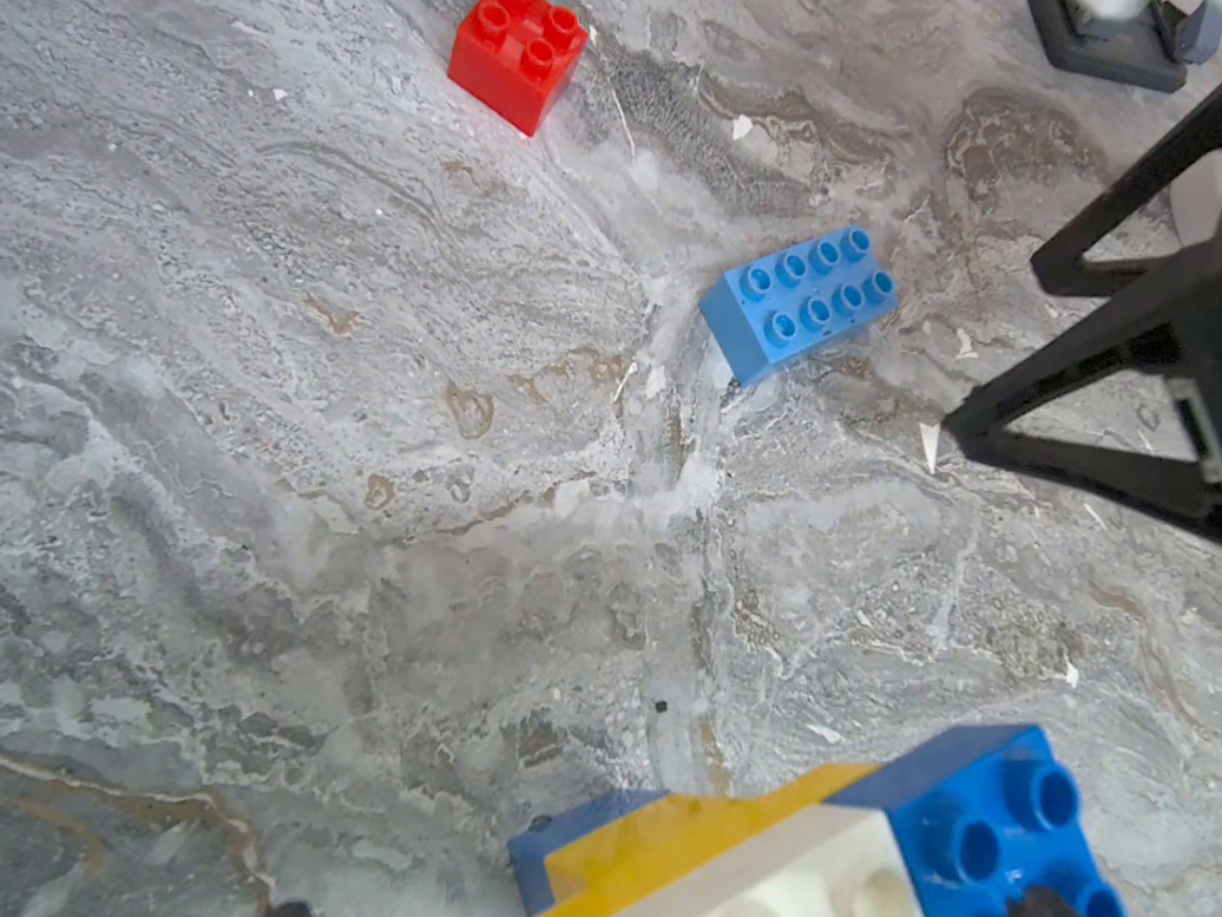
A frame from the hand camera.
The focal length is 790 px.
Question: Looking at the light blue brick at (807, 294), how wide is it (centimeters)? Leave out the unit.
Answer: 3.1

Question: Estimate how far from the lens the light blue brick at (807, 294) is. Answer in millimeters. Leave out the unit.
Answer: 262

